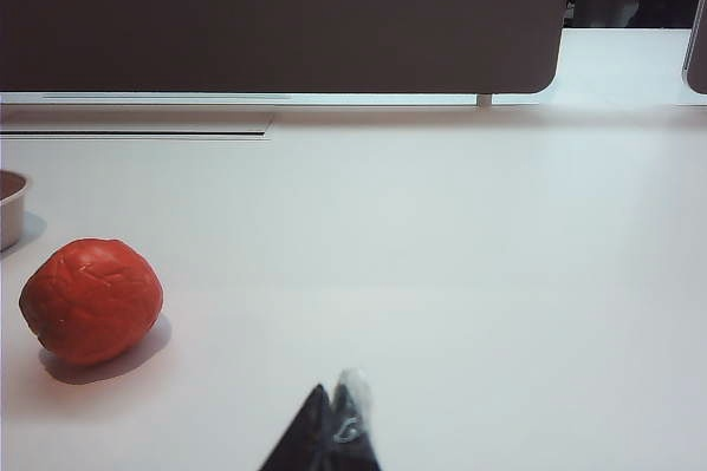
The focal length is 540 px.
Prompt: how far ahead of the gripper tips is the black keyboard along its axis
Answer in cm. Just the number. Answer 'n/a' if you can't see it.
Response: n/a

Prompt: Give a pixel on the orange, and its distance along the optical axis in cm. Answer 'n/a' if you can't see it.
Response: (90, 299), 30.6 centimeters

